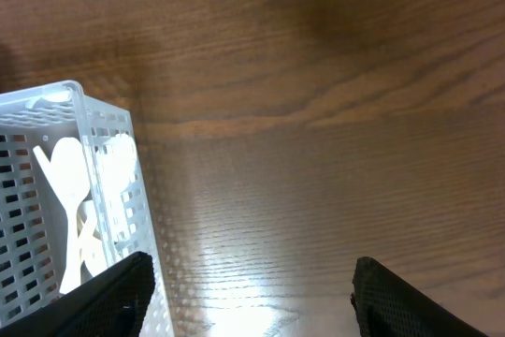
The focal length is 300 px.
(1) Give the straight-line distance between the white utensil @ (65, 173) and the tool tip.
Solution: about 25.2 cm
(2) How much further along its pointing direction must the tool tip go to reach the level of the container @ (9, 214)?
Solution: about 15.2 cm
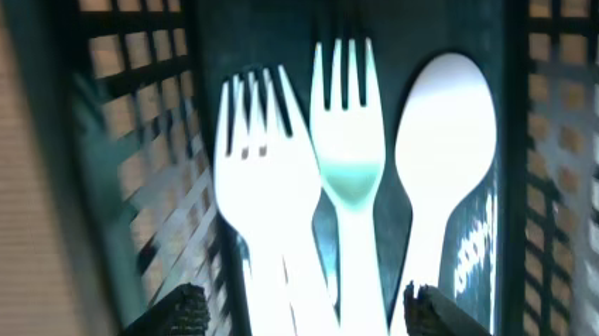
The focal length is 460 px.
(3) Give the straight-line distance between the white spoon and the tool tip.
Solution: about 9.3 cm
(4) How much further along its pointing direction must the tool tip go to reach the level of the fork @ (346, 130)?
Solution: about 7.7 cm
